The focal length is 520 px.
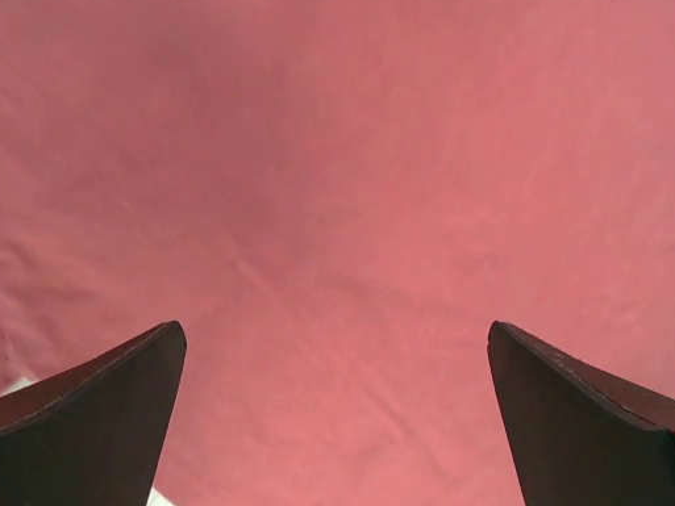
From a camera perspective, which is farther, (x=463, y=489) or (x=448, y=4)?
(x=463, y=489)

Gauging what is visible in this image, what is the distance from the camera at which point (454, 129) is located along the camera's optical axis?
0.976 ft

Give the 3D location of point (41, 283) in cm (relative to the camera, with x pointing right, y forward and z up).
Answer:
(-15.5, 26.8, -1.6)

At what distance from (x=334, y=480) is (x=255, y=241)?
0.510 ft

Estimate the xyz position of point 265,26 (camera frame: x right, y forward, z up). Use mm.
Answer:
(-38, 272, 117)

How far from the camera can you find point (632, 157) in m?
0.32

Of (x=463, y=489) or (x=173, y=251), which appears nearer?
(x=173, y=251)

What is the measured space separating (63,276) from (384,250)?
0.570ft

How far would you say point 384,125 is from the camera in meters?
0.29

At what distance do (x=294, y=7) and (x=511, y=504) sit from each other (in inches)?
13.22

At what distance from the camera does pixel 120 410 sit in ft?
0.35

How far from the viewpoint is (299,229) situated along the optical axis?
28.8 cm

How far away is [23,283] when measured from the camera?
0.27 m

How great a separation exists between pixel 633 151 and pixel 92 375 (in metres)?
0.33

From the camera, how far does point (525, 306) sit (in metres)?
0.32

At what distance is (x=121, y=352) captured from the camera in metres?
0.12

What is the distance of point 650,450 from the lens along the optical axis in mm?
71

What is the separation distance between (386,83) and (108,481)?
0.24m

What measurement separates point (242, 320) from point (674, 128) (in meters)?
0.29

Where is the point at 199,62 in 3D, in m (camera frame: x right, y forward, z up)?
(-0.071, 0.268, 0.097)

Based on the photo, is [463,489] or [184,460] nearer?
[184,460]
